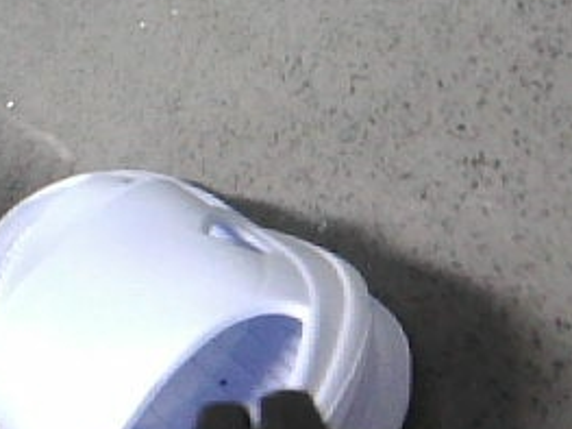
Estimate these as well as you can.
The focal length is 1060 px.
How much distance separates the camera from the surface at (331, 284)? [cm] Number only.
Answer:
26.6
Is the surface at (229, 62) more than 33 centimeters from where the picture was taken?
Answer:
Yes.
Find the distance between the surface at (568, 419) and the camera. [cm] Number only.
Answer:
28.3
